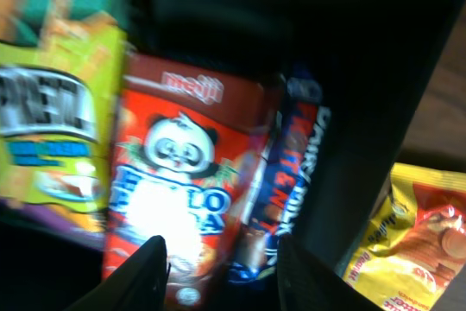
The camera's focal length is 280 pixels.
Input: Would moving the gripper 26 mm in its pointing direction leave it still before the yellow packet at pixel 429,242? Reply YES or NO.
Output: YES
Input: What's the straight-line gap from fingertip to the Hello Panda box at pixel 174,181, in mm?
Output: 48
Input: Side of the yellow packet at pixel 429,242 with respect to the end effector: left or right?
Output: right
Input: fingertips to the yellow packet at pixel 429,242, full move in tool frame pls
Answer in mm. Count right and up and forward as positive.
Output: [115, -36, 48]
